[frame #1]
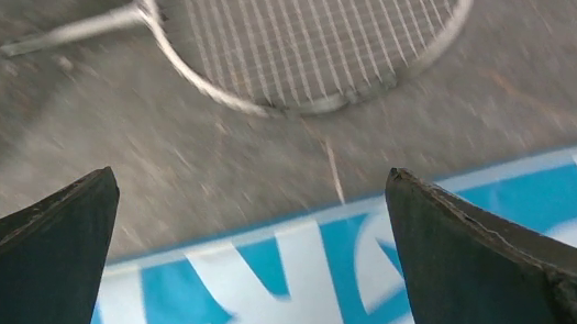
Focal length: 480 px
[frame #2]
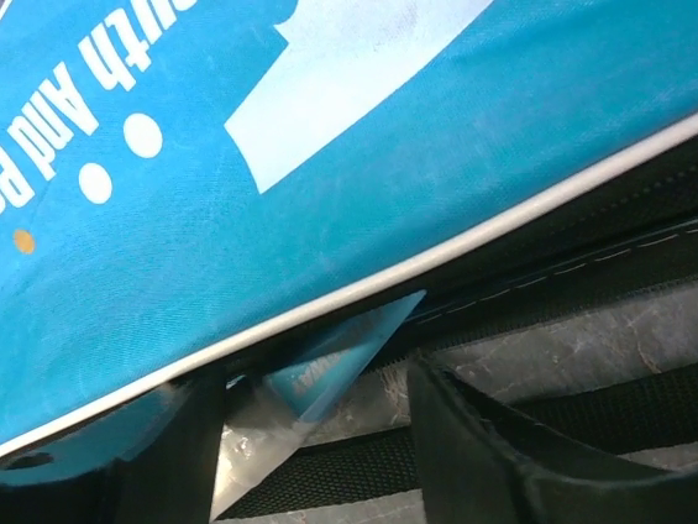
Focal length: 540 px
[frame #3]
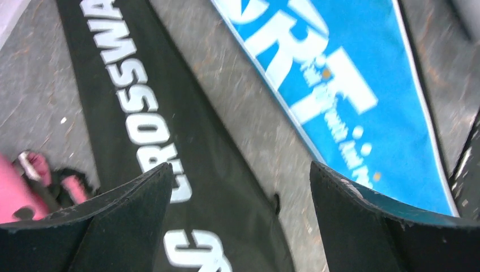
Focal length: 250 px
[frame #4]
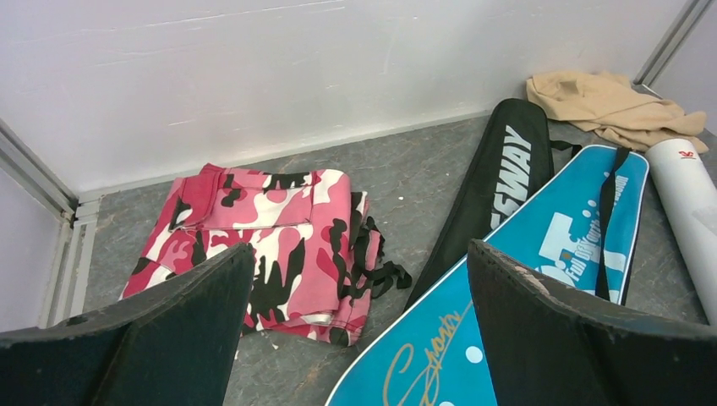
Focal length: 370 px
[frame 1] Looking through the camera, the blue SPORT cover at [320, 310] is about 0.286 metres away.
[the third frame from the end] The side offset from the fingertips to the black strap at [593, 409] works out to 0.074 metres right.
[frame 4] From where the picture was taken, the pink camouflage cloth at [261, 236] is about 0.493 metres away.
